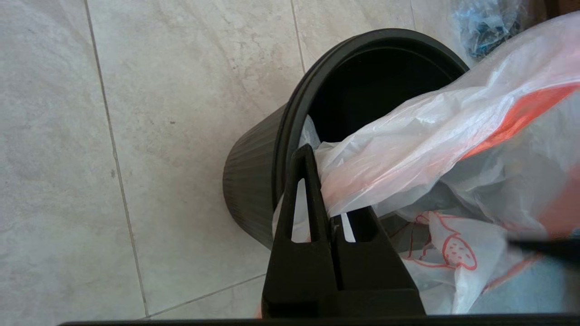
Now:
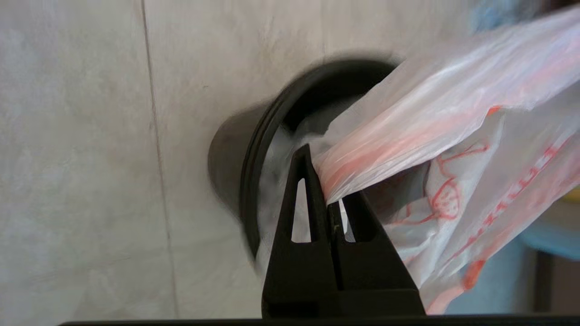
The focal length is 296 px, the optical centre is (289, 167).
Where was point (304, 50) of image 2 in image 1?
[280, 72]
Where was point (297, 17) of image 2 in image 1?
[267, 39]
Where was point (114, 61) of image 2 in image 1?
[64, 107]
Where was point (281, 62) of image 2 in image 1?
[256, 87]
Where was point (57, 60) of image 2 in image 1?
out of view
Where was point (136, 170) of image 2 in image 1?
[98, 226]
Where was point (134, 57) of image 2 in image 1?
[87, 100]
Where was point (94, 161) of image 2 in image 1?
[46, 222]
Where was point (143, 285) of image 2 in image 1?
out of view
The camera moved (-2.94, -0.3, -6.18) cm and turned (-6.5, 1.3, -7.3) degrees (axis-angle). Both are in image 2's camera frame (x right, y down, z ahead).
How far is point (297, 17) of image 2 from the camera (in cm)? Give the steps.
Same point in image 1: (267, 39)
Lens distortion: small
With the camera's turn undone = (267, 39) rotated by (6.5, -1.3, 7.3) degrees = (278, -6)
Parallax in y = -6 - 17 = -23 px
Pixels from centre = -6 - 167 = -173 px
Depth = (focal length * move down - pixels from centre * move ahead) / parallax = (296 * (-0.3) - (-173) * (-6.18)) / (-23) = (-88.8 - 1069.14) / (-23) = -1157.94 / (-23) = 50.3 cm
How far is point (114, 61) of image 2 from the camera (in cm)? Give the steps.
Same point in image 1: (64, 107)
Lens distortion: small
With the camera's turn undone = (64, 107) rotated by (6.5, -1.3, 7.3) degrees = (57, 39)
Parallax in x = 57 - 114 = -57 px
Pixels from centre = 57 - 289 = -232 px
Depth = (focal length * move right - pixels from centre * move ahead) / parallax = (296 * (-2.94) - (-232) * (-6.18)) / (-57) = (-870.24 - 1433.76) / (-57) = -2304 / (-57) = 40.4 cm
